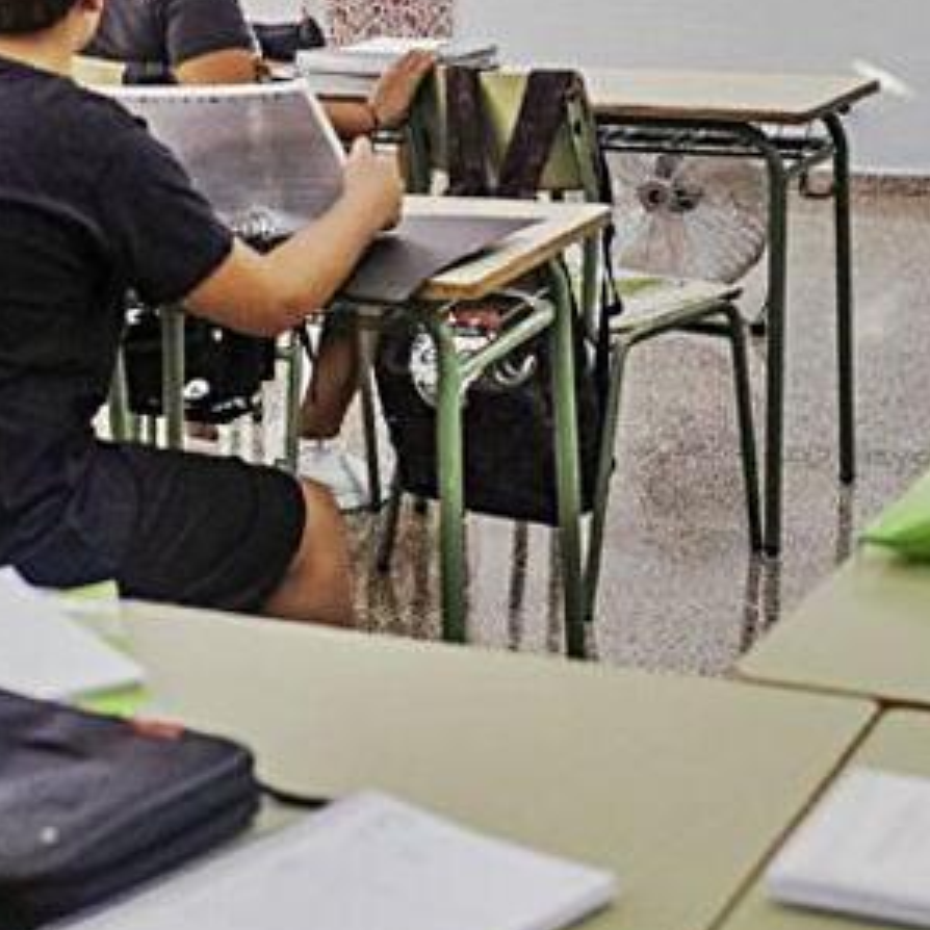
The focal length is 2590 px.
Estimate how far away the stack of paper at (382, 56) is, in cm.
431.6
